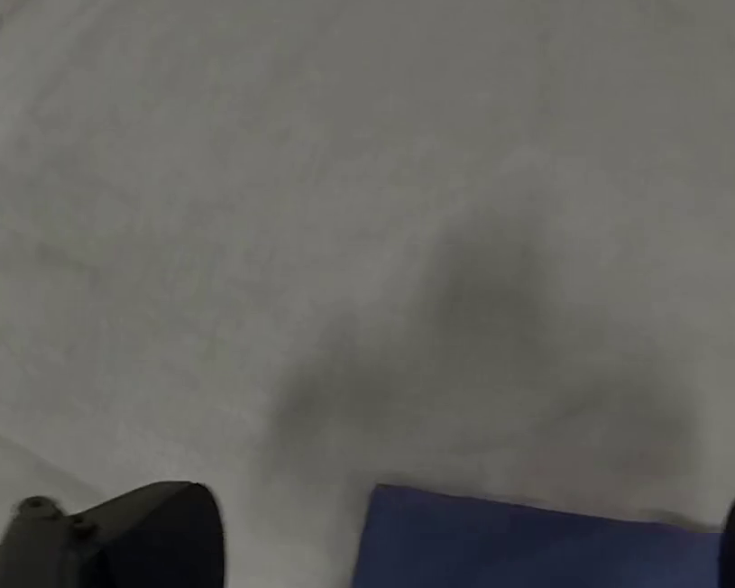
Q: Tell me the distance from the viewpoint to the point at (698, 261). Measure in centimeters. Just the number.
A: 20.2
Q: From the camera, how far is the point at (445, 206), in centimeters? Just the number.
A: 23.4
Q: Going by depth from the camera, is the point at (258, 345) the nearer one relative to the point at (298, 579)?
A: no
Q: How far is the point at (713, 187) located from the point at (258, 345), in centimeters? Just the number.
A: 24.0
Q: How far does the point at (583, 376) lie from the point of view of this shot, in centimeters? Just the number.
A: 18.2
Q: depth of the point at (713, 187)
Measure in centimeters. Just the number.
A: 22.5
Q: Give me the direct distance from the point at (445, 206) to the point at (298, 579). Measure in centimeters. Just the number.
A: 16.8
